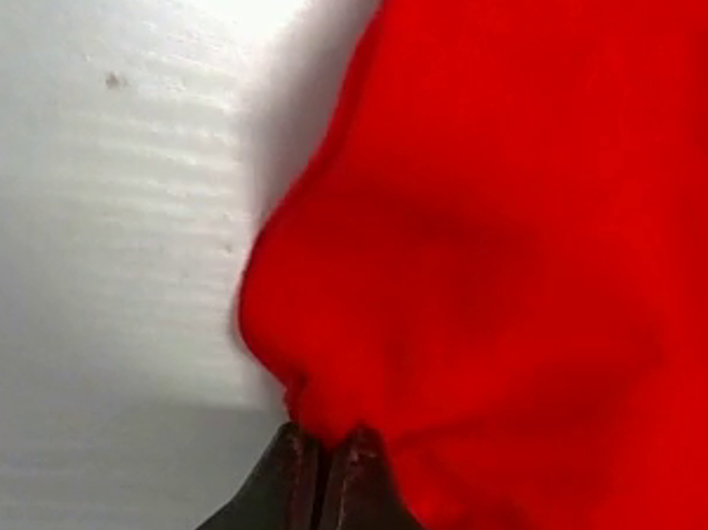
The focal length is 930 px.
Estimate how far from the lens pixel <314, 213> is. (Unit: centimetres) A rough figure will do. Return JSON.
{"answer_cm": 14}
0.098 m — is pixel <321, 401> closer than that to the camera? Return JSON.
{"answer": false}
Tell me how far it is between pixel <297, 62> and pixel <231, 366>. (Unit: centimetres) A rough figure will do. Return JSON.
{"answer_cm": 5}
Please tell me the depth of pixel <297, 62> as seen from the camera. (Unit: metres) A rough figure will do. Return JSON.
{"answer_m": 0.13}
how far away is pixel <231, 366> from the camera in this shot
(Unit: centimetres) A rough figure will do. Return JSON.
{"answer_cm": 14}
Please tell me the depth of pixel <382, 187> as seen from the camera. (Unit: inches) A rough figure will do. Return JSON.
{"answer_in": 5}
